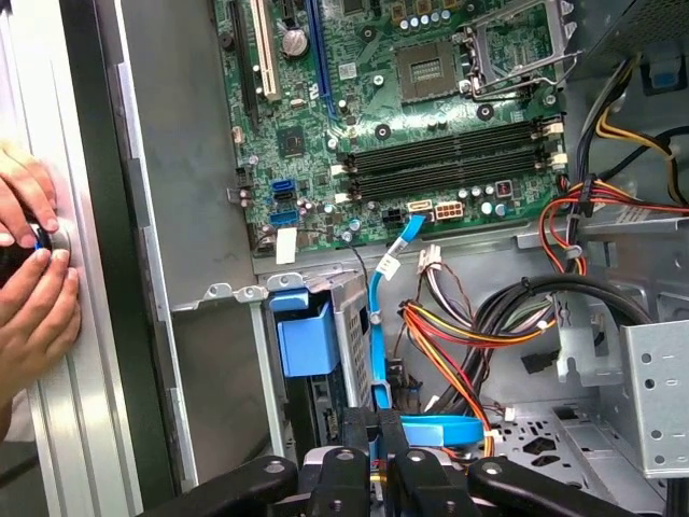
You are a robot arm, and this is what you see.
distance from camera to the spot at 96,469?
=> It's roughly 41.3 cm from the lens.
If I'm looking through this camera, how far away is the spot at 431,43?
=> Roughly 31.0 cm.
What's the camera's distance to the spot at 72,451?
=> 41.7 cm or so.
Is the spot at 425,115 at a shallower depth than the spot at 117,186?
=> Nope
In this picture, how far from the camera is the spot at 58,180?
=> I'd estimate 40.3 cm.
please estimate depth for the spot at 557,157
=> I'd say 28.2 cm.
